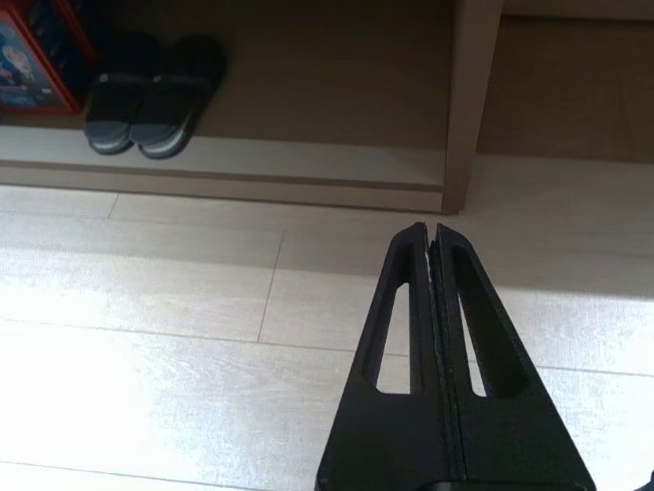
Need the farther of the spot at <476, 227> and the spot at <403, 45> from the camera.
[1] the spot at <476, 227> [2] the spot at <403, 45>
2
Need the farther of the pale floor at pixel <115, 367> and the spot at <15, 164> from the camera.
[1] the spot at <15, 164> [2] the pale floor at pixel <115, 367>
1
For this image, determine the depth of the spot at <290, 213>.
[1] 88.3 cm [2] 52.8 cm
1
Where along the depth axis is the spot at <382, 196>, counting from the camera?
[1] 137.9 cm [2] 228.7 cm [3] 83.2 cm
3
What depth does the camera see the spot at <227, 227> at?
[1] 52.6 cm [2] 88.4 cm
2
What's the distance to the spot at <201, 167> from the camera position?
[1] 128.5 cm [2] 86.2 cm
2
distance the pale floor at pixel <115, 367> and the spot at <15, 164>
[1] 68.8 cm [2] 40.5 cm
2
